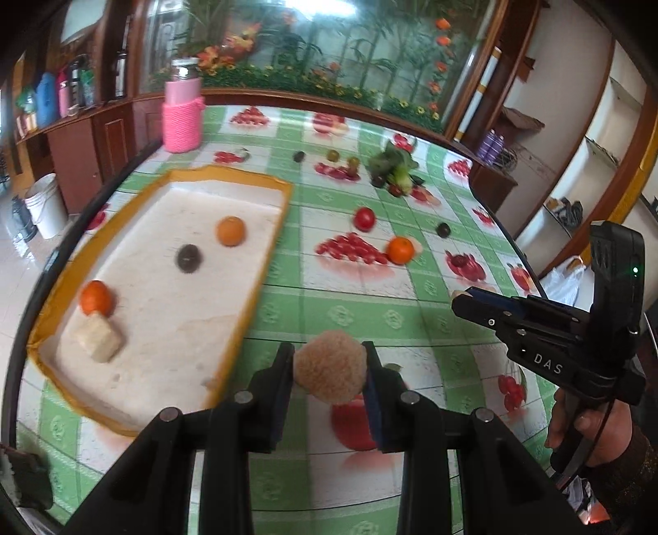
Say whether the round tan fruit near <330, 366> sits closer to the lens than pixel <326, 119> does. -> Yes
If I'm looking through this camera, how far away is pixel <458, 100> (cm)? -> Approximately 102.5 centimetres
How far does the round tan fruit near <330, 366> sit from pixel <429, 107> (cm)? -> Approximately 155.6 centimetres
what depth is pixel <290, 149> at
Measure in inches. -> Approximately 18.0 inches
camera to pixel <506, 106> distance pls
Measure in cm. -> Approximately 99.9 centimetres
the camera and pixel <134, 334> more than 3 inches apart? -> Yes
